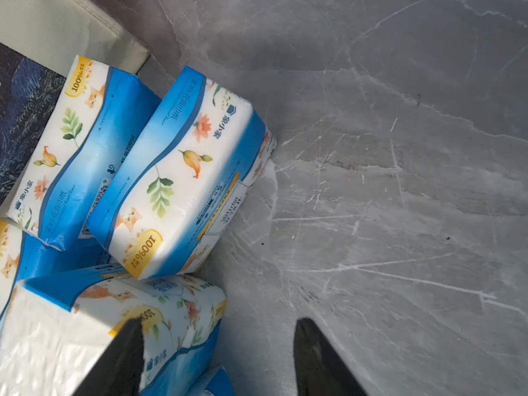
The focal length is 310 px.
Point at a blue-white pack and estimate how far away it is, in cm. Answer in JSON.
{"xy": [161, 215], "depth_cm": 20.5}
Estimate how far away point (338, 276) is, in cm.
24.6
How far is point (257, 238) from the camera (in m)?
0.272
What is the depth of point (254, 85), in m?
0.300
